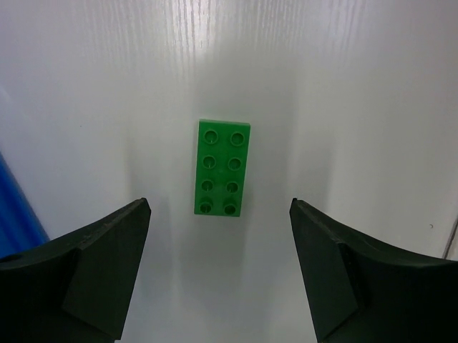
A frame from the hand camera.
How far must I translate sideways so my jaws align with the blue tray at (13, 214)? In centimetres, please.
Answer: Left by 13.8 centimetres
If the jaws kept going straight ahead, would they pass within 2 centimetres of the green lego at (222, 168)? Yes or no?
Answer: Yes
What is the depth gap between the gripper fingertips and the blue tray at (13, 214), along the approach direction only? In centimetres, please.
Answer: 1.6 centimetres
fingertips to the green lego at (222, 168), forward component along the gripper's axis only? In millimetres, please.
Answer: 33 millimetres
